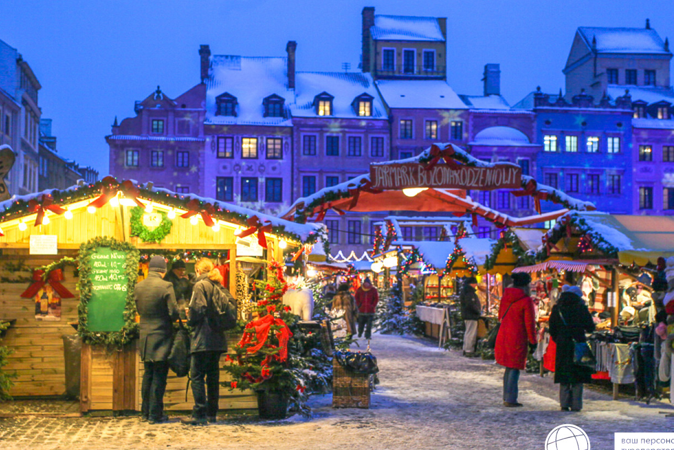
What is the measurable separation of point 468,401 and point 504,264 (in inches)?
316

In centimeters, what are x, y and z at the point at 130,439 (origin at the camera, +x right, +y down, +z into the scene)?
(-208, 216, 848)

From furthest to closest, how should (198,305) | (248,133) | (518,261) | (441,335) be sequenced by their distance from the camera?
(248,133) > (441,335) > (518,261) > (198,305)

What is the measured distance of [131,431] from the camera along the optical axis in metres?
8.98

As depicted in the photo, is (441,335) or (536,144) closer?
(441,335)

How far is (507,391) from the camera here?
1106cm

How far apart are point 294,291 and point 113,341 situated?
3.28 meters

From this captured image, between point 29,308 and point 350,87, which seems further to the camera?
point 350,87

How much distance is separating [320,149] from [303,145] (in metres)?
1.08

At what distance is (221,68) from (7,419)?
48402 millimetres

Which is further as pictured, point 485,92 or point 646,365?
point 485,92

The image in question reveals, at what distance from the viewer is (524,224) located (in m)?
18.2

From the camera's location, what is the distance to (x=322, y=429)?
9261mm

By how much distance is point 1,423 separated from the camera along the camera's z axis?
30.6ft

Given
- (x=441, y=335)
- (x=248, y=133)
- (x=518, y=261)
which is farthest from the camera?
(x=248, y=133)

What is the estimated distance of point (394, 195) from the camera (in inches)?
659

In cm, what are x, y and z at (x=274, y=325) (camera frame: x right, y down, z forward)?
(-74, 119, 1001)

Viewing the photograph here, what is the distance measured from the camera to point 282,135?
52.1 m

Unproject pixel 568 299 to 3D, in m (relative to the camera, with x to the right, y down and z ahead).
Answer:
(2.97, 0.96, 11.02)

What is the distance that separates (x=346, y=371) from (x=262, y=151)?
4161 cm

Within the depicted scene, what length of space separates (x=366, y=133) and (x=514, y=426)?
144ft

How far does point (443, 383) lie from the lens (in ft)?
45.4

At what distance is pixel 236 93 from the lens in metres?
53.7
